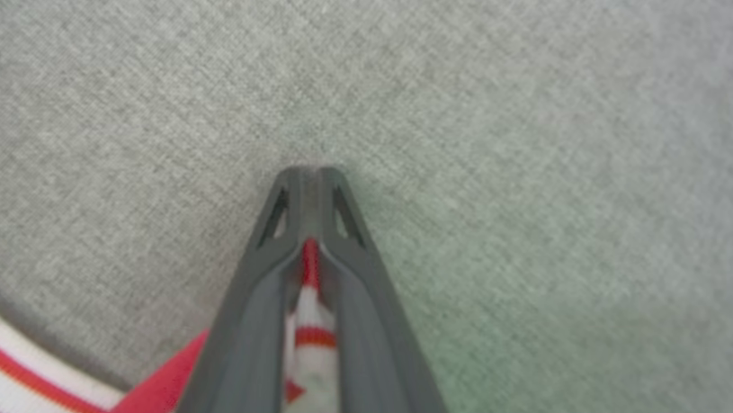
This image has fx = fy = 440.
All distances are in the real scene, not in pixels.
Straight-line distance, the spot at (548, 339) to the spot at (406, 198): 5 cm.
Looking at the spot at (575, 70) and the spot at (159, 243), the camera sits closer to the spot at (159, 243).
Out of the spot at (561, 278) and the spot at (49, 134), the one further from the camera is the spot at (561, 278).
Between the spot at (548, 339) and the spot at (66, 79), the one lying at greater depth is the spot at (548, 339).
